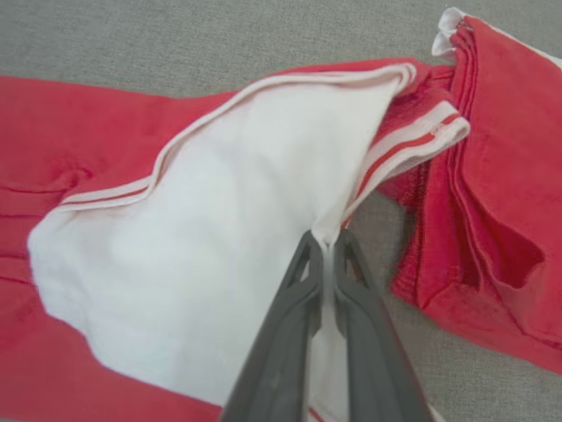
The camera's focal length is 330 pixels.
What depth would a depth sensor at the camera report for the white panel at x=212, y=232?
5.3in
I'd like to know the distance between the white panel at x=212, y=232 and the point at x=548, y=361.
6.4in
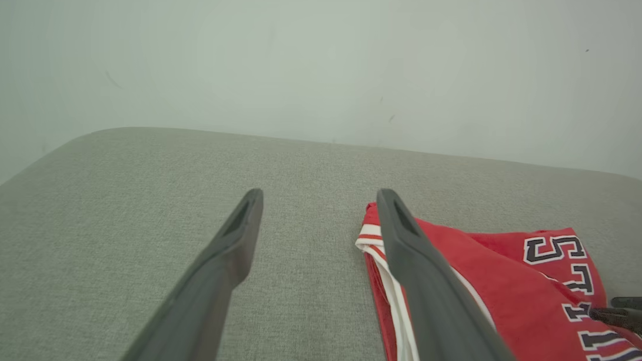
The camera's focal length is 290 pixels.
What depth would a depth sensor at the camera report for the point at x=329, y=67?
21.6in
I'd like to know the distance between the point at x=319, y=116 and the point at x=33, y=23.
22.2in
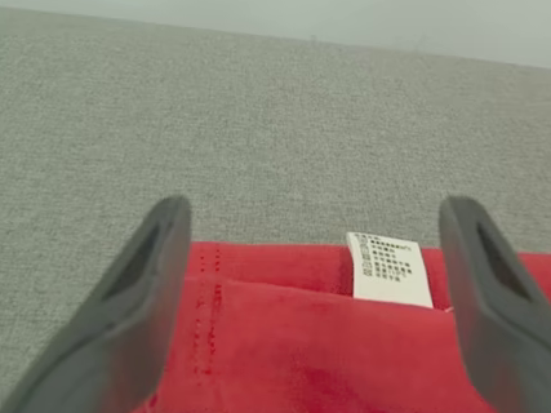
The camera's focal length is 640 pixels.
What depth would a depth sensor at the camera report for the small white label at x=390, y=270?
7.8in
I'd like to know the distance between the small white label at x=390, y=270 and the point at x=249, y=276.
1.7in
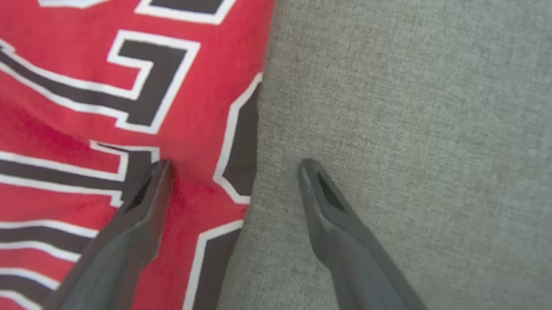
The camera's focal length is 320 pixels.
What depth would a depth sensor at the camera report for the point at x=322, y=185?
3.8in
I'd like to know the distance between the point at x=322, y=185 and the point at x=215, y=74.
1.7in
